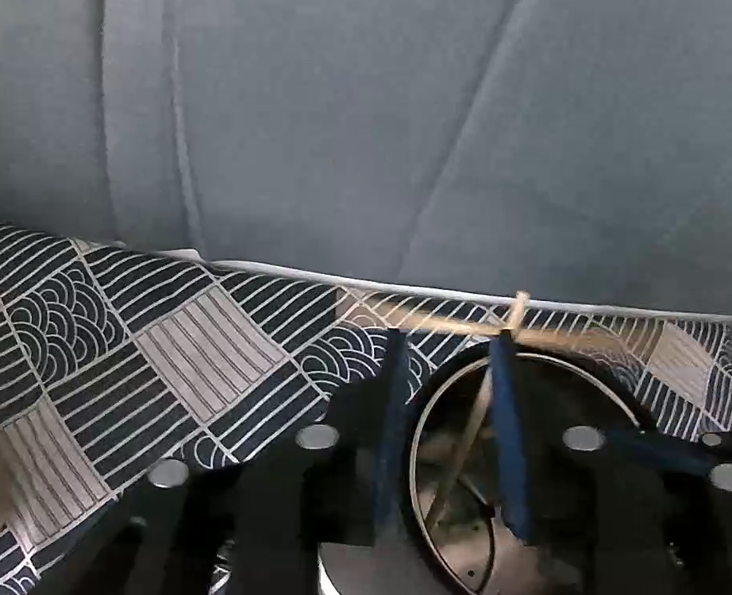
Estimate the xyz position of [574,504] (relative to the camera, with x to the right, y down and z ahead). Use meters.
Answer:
(0.034, 0.037, 0.074)

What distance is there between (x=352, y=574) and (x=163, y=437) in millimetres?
140

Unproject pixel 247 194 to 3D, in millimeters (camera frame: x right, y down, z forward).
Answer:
(-74, -61, 292)

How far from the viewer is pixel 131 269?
12.67 inches

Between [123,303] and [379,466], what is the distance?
0.277 m

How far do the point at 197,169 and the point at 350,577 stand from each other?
0.233m

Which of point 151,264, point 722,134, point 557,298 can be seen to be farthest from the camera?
point 557,298

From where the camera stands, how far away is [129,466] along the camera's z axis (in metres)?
0.251

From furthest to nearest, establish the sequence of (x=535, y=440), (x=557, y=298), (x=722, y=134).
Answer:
1. (x=557, y=298)
2. (x=722, y=134)
3. (x=535, y=440)

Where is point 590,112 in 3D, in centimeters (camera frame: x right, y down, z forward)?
(12.3, -10.1, 23.6)

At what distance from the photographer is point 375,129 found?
9.85 inches

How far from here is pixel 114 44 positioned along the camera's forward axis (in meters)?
0.204

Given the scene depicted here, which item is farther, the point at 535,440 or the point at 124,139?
the point at 124,139

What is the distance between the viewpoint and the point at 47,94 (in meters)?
0.225

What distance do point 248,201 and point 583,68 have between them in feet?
0.693

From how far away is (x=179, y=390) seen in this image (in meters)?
0.288

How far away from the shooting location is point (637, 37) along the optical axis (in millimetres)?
194

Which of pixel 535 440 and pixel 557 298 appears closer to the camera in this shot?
pixel 535 440

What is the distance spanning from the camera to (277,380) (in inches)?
12.18

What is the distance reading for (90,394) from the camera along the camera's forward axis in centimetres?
26.7

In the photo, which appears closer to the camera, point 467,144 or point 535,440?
point 535,440

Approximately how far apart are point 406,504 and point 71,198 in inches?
11.62

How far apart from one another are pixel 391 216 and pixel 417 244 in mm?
33
